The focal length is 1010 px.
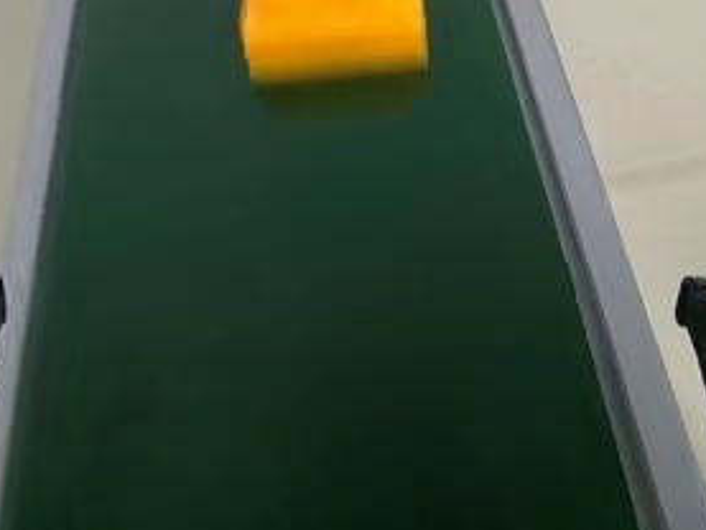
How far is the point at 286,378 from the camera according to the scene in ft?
0.443

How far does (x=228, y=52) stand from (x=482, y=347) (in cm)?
7.6

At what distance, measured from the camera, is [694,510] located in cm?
12.4

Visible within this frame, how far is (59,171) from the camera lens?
0.165m

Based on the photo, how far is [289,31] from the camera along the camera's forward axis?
0.172 m

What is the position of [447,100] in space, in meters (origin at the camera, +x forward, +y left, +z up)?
(0.168, -0.015, 0.027)

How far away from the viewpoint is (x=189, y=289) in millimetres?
147

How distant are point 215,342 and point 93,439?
0.83 inches

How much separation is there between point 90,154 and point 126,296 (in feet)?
0.107

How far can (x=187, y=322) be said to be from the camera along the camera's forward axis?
5.61 inches

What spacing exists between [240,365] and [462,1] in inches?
3.31

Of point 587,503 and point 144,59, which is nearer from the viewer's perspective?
point 587,503

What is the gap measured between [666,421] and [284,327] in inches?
2.00

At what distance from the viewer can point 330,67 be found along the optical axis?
175 millimetres

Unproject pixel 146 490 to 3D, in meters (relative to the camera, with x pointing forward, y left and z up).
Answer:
(0.125, 0.026, -0.028)

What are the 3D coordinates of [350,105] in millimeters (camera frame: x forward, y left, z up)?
(169, 1, 27)

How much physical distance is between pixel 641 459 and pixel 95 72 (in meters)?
0.113

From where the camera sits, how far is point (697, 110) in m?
0.265

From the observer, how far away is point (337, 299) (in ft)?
0.473

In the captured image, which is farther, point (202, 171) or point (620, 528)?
point (202, 171)

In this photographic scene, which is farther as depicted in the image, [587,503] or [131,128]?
[131,128]
